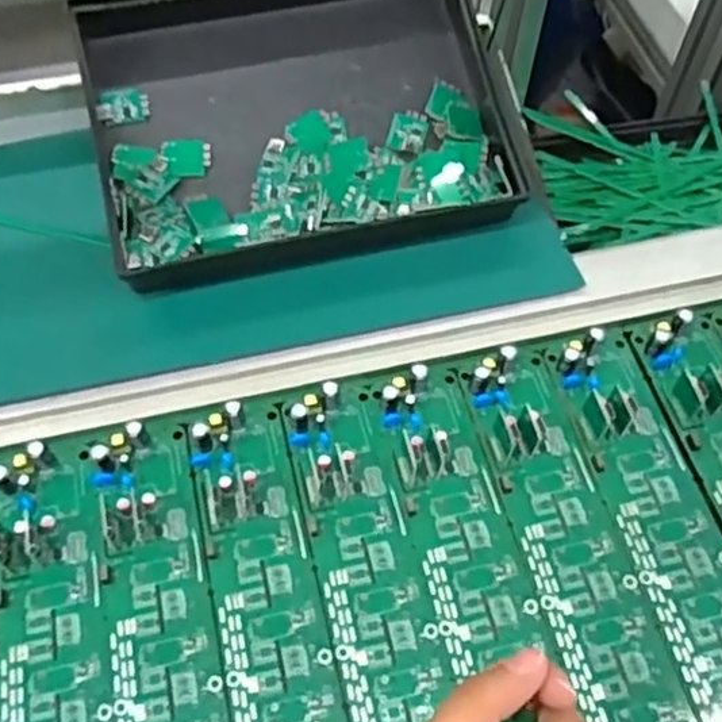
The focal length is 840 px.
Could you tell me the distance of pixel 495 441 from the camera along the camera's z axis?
1.389 feet

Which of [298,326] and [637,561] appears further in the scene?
[298,326]

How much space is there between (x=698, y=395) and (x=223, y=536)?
0.249 m

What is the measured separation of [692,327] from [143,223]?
0.996 ft

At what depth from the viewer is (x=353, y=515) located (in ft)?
1.323

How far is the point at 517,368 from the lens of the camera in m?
0.446

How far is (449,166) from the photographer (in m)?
0.470

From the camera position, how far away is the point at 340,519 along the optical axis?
15.81 inches

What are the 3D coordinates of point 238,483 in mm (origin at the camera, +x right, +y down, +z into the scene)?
(-59, 59, 404)

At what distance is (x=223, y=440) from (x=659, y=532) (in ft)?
0.711

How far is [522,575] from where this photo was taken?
38.8cm

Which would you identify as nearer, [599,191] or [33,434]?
[33,434]

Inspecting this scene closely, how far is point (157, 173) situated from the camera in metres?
0.467

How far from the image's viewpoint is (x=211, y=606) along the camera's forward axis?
378mm

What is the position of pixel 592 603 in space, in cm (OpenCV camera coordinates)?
(10.6, 11.1, 38.2)

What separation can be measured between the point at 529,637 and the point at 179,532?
16.9cm

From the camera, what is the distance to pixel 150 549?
39.2 centimetres

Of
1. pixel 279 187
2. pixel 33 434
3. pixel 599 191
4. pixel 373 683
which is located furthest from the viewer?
pixel 599 191

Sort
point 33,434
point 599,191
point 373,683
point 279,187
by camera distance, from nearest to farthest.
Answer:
point 373,683
point 33,434
point 279,187
point 599,191

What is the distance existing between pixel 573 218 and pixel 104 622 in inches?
16.47

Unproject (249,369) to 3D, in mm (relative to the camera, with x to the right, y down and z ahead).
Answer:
(-59, 5, 444)

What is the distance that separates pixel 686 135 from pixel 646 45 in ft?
0.700

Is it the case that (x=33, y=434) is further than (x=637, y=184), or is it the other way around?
(x=637, y=184)
